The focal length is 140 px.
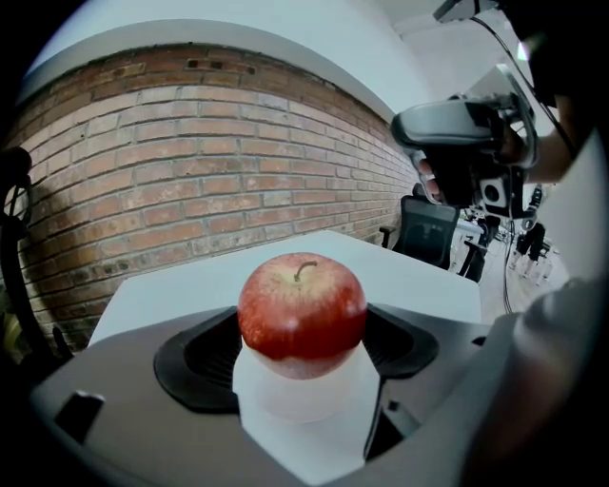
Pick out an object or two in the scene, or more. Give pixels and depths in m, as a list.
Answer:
- apple [301,306]: 0.057 m
- brick wall [191,191]: 0.327 m

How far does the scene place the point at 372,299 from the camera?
25.4cm

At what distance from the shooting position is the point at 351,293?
66mm

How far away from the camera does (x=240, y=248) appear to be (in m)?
0.458

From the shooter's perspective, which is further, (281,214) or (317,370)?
(281,214)

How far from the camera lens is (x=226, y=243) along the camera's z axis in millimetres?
427

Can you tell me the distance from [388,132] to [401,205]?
627 mm

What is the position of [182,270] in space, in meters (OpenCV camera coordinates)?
(-0.343, 0.083, 0.330)

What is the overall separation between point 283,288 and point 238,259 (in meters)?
0.396

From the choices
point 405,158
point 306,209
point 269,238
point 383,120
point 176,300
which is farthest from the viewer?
point 405,158

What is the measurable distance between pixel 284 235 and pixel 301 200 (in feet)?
0.499

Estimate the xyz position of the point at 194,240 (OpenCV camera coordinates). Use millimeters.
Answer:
(-321, -3, 364)

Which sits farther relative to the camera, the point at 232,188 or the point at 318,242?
the point at 318,242

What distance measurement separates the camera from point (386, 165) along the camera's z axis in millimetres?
895

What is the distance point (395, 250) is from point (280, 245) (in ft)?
3.535

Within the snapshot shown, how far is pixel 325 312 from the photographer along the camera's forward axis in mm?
57

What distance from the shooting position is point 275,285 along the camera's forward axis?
0.212ft

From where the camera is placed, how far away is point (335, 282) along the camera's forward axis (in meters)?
0.067
